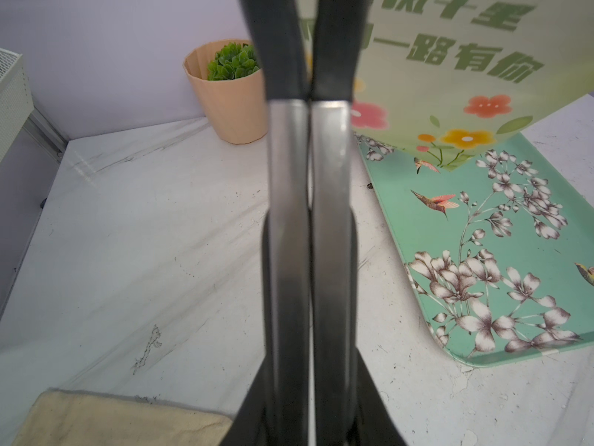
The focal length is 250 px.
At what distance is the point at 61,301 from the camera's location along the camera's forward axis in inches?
13.28

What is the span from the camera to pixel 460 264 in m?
0.321

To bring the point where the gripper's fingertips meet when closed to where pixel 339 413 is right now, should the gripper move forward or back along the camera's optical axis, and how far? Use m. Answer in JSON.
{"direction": "back", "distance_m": 0.034}

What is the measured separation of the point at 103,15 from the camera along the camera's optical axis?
41.6cm

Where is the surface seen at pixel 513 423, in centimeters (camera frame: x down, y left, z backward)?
(18.4, -21.4, -23.5)

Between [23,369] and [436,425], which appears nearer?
[436,425]

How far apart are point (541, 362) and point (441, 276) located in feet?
0.413

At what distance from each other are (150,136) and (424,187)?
516 millimetres

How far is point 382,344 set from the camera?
28.2 cm

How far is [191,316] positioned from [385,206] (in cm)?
30.0

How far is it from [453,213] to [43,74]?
2.335 ft

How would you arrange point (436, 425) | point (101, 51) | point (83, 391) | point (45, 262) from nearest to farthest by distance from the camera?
1. point (436, 425)
2. point (83, 391)
3. point (45, 262)
4. point (101, 51)

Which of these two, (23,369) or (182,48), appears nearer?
(23,369)

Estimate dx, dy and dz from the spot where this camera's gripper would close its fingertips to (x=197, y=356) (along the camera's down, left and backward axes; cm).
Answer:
(9.0, 11.5, -19.6)

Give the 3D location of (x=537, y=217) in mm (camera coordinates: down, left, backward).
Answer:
(-7, -361, -352)

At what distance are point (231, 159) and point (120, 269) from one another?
0.230 m

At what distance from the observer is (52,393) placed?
277 mm

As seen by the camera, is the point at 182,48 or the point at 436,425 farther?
the point at 182,48

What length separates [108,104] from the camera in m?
0.510

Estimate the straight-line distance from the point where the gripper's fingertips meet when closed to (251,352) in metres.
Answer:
0.219

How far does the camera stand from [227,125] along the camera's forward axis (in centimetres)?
43.7

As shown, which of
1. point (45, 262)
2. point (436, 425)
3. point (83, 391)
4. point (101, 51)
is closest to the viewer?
point (436, 425)

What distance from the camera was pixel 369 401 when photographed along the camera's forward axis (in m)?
0.067

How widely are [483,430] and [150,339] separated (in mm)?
363

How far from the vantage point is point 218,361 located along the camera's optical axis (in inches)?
11.27

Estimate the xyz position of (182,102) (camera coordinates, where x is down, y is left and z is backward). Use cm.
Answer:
(-23.3, 23.4, -53.5)

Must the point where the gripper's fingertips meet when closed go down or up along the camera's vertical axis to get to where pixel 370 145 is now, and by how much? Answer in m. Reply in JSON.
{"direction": "up", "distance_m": 0.184}
